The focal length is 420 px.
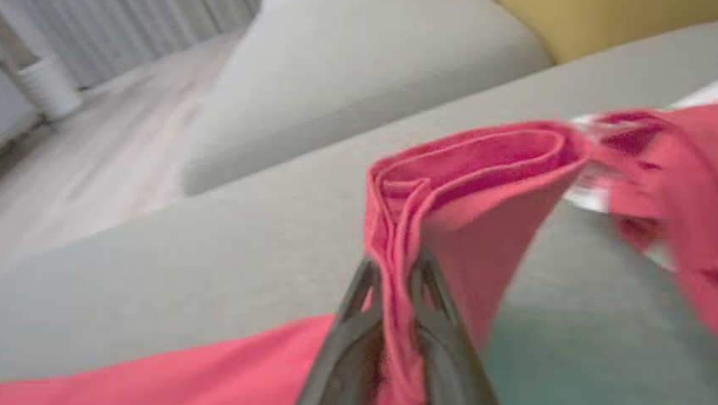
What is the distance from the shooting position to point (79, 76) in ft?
12.25

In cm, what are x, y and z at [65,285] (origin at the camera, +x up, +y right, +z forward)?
(-6.8, -23.9, 35.1)

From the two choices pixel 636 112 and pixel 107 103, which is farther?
pixel 107 103

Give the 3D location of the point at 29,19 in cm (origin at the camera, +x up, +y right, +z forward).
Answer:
(142.4, -256.7, 342.6)

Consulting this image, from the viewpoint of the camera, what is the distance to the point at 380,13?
74.9cm

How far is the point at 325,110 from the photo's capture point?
56.8 cm

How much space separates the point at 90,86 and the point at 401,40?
4036mm

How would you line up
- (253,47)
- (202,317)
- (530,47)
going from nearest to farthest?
(202,317)
(530,47)
(253,47)

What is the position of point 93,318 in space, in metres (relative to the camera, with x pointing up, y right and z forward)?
(-0.079, -0.180, 0.290)

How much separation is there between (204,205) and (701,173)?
0.35 meters

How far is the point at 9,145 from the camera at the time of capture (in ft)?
9.59

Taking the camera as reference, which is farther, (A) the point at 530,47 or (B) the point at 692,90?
(A) the point at 530,47

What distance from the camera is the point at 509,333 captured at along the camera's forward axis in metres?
0.17

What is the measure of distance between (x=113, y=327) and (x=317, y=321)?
0.16 m

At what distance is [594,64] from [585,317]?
279 mm

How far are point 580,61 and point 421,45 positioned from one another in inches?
10.06

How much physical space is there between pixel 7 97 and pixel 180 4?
4.807 ft

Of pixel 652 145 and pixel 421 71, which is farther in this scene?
pixel 421 71

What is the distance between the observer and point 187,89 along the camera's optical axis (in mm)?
2439

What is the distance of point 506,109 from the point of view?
13.01 inches

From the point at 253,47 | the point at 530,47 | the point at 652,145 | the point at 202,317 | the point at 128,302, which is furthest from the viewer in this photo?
the point at 253,47

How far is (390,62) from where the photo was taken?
22.69 inches

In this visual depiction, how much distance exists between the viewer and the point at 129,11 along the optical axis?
3481 mm
